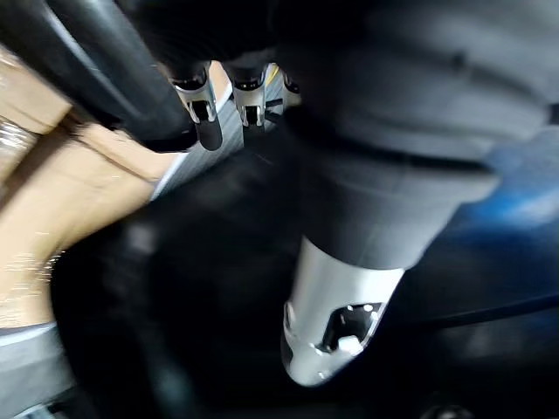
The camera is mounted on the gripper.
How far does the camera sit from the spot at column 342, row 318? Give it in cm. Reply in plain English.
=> The range from the camera to the spot at column 342, row 318 is 9.9cm.
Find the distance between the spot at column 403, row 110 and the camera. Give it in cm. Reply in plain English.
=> The distance from the camera to the spot at column 403, row 110 is 5.2cm.
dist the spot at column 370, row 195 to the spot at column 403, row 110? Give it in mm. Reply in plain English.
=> The real-world distance between the spot at column 370, row 195 and the spot at column 403, row 110 is approximately 21mm.
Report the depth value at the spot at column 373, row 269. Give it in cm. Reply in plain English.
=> Measured from the camera, the spot at column 373, row 269 is 8.4cm away.
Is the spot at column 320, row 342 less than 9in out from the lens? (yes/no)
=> yes
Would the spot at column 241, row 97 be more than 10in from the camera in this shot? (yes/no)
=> no
